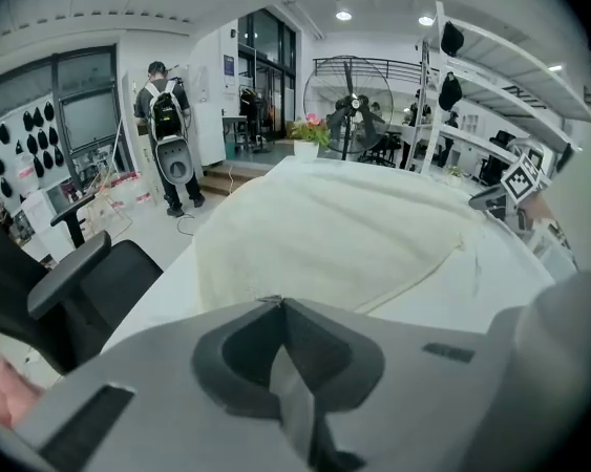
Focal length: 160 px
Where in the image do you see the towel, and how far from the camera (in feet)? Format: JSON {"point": [334, 224], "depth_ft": 0.7}
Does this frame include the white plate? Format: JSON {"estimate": false}
